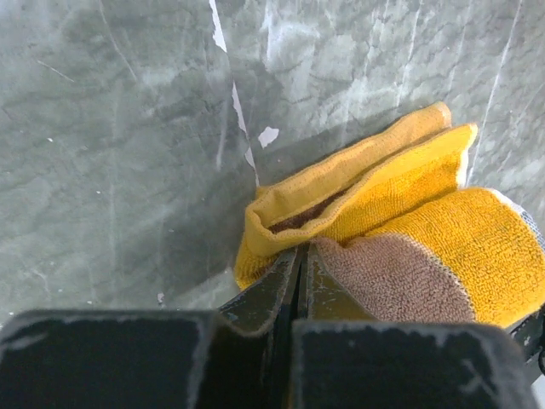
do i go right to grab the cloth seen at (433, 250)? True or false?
True

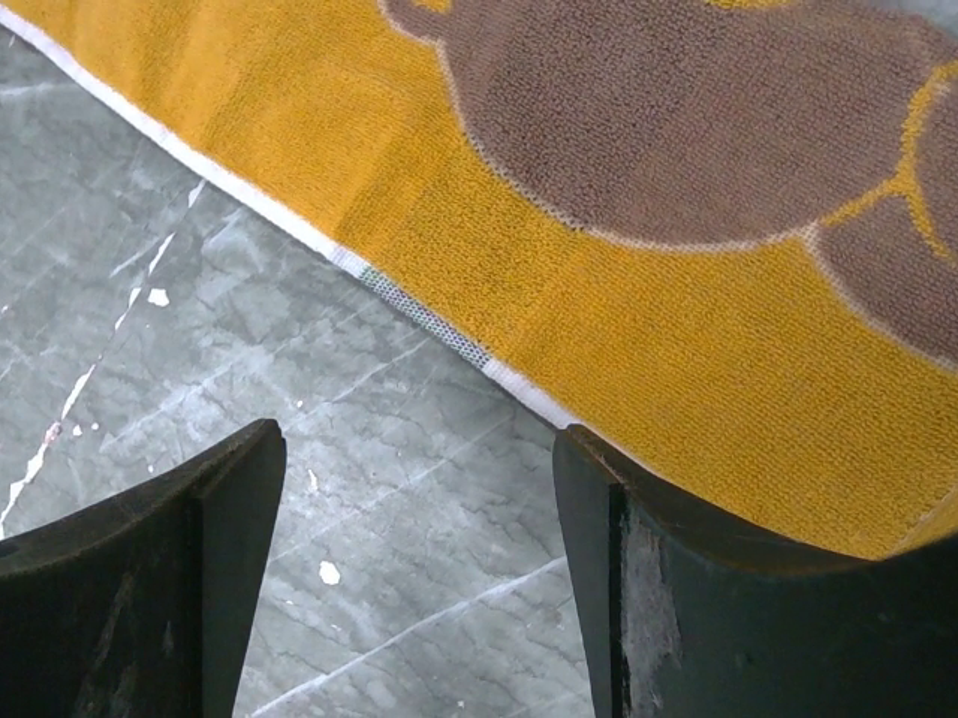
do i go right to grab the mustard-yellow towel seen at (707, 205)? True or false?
True

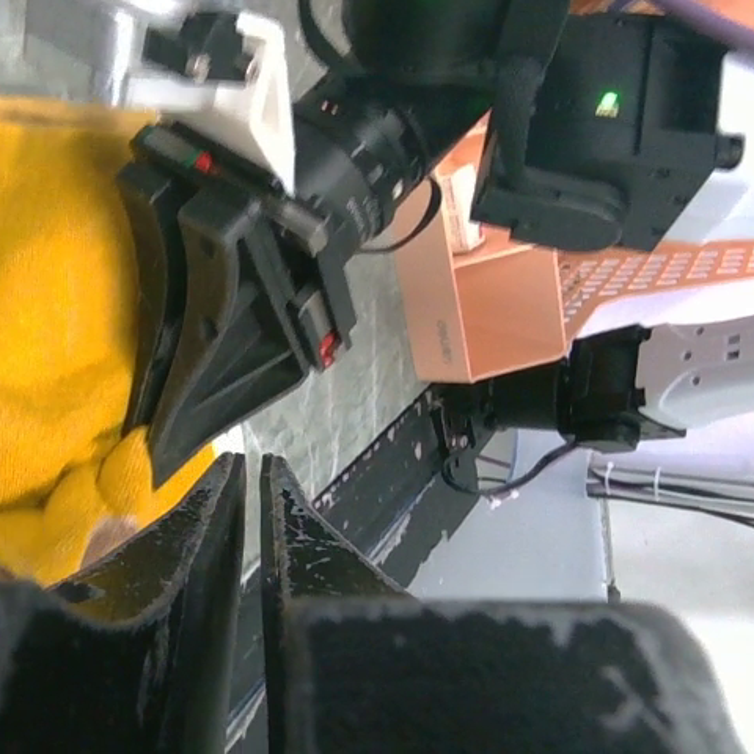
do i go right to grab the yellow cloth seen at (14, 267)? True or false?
False

